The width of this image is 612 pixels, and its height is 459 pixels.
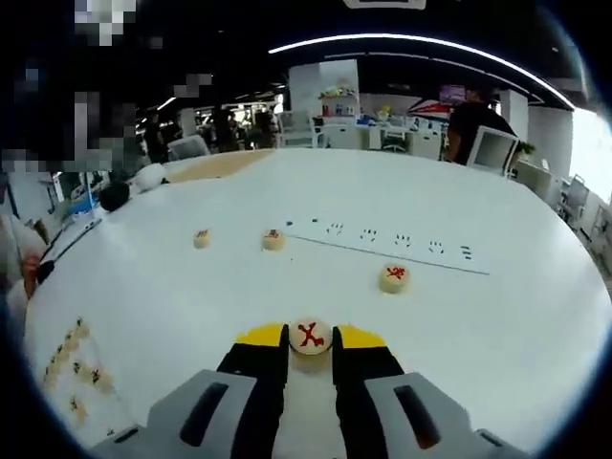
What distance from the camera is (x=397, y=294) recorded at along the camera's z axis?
16.2cm

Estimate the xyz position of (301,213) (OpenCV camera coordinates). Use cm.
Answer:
(-1.1, -2.7, 30.1)

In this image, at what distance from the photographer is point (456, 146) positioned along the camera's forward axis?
3.325 ft

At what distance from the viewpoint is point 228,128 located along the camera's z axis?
4.246 meters

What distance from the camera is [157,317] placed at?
14.5cm

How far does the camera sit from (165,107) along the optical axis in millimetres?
3451

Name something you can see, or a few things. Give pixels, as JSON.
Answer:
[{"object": "white table", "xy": [478, 316]}]

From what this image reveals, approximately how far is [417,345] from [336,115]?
3.786m

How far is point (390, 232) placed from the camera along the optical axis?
24.3 cm

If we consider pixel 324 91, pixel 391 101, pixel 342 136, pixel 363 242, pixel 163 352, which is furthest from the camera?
pixel 391 101

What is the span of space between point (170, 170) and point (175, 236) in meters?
0.846

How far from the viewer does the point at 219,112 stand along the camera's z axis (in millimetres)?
4001

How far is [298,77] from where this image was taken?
12.095 ft

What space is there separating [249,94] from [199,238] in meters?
5.135

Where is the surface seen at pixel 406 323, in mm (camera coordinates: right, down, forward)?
(77, 72, 135)

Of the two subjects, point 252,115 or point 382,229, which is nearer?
point 382,229

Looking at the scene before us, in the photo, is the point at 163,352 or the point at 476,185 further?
the point at 476,185

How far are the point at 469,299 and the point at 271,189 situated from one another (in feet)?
1.245
